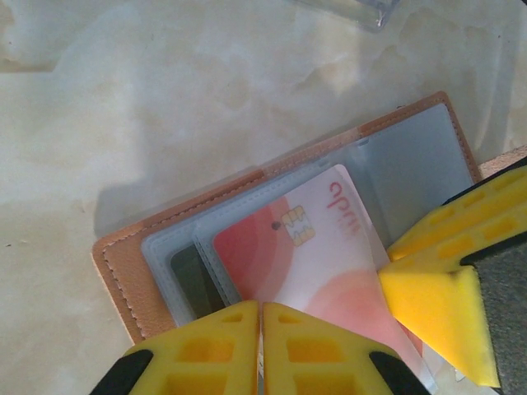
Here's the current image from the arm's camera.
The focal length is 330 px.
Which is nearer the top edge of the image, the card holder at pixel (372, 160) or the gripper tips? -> the card holder at pixel (372, 160)
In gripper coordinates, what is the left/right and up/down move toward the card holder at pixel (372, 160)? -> right by 43 millimetres / up by 31 millimetres
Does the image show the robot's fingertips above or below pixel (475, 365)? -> above
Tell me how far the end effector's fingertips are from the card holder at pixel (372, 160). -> 74 millimetres
